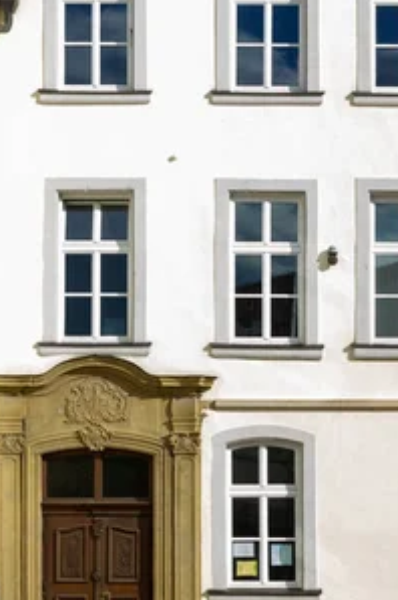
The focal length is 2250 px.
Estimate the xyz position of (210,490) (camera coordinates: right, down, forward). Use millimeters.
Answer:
(132, 2268, 26796)

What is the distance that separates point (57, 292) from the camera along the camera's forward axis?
2700 cm

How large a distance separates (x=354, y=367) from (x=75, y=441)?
3463 mm

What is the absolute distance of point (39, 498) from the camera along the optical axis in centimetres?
2690

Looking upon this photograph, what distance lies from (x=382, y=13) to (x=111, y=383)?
5714 millimetres

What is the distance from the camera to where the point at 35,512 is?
26.9 meters

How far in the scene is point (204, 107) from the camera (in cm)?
2729

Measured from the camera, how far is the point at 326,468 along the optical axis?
26792 millimetres

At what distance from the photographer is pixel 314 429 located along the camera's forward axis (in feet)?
88.2

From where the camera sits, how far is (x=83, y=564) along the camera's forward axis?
27.1m

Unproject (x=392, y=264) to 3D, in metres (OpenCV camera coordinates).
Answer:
(2.36, -0.43, 27.32)

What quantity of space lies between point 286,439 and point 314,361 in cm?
100

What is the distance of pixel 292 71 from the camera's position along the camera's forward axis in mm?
27696

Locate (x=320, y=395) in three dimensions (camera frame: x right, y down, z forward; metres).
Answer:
(1.46, 1.14, 26.90)

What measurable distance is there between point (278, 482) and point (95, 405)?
7.83 ft

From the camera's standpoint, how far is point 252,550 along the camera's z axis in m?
26.9

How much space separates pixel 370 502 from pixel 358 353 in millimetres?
1783

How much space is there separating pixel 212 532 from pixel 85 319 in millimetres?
2990
